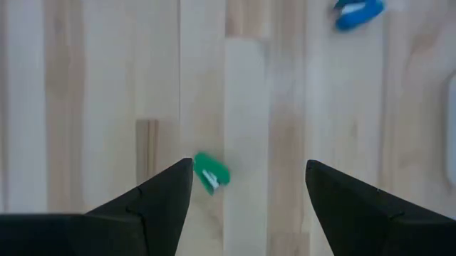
wrist-cam gripper alignment to the small green stapler at (212, 173) ... 2.5cm left, 5.6cm down
